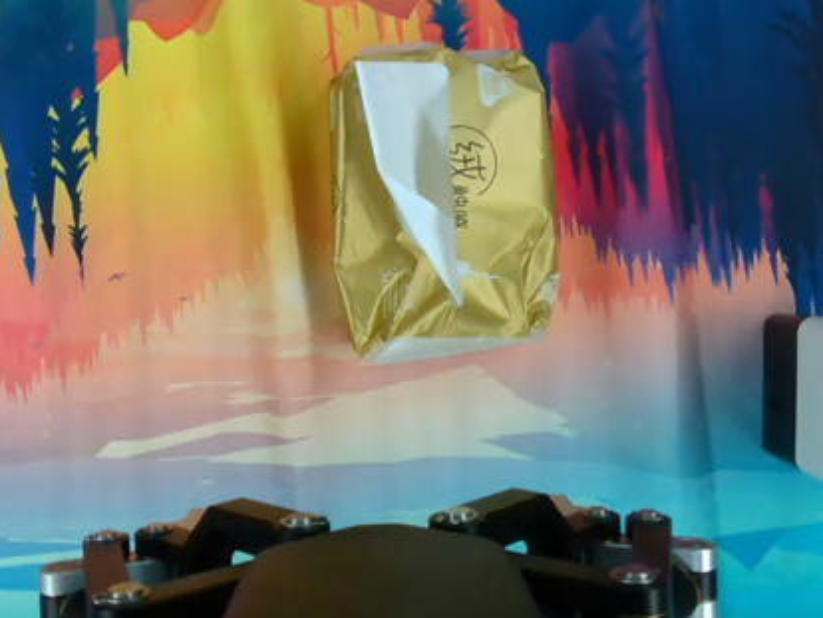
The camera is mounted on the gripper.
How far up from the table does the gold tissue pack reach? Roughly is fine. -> approx. 6 cm
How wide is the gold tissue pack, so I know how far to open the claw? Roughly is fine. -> approx. 10 cm
